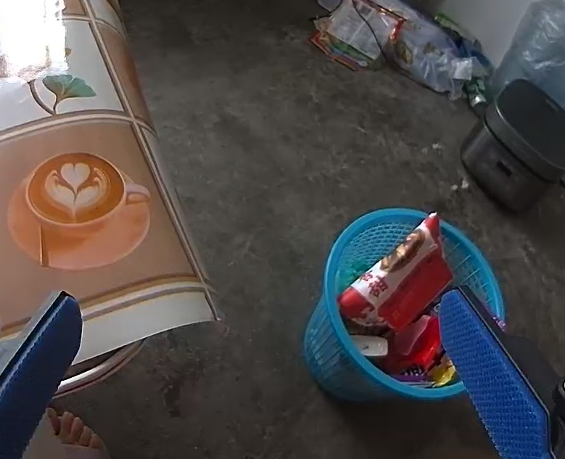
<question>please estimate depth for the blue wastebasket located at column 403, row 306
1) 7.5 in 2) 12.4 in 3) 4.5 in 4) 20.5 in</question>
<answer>4</answer>
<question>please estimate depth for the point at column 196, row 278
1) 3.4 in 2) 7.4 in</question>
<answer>2</answer>
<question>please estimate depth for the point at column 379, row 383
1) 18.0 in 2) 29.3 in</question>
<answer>1</answer>
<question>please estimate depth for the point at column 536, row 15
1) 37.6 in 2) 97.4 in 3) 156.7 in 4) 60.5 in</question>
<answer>1</answer>
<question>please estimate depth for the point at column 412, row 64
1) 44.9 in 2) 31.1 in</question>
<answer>1</answer>
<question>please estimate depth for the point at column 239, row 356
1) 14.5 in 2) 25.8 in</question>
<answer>2</answer>
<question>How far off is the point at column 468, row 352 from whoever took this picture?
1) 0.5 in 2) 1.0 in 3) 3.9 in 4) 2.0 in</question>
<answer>3</answer>
